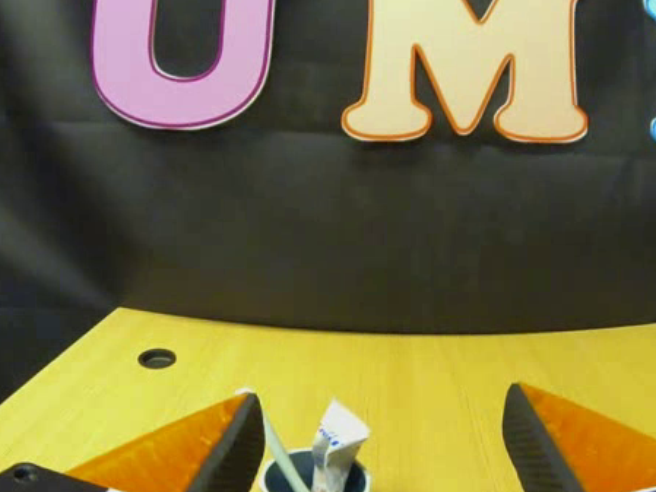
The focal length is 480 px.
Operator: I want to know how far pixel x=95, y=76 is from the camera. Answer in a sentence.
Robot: From the lens, pixel x=95, y=76 is about 54.9 cm away.
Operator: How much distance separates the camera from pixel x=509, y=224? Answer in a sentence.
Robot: Pixel x=509, y=224 sits 60.4 cm from the camera.
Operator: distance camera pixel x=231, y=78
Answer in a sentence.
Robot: Pixel x=231, y=78 appears at a camera distance of 54.4 cm.
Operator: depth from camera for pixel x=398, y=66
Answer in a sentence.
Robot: The camera sees pixel x=398, y=66 at a depth of 53.4 cm.
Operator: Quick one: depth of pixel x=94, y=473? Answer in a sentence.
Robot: The estimated depth of pixel x=94, y=473 from the camera is 9.0 cm.
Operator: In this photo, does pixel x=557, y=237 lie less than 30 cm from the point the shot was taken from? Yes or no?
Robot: No.
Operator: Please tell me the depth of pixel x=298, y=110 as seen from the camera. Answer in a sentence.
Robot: The distance from the camera to pixel x=298, y=110 is 56.3 cm.
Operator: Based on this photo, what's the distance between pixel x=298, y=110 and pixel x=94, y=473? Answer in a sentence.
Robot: A straight line from pixel x=298, y=110 to pixel x=94, y=473 would be 53.7 cm long.
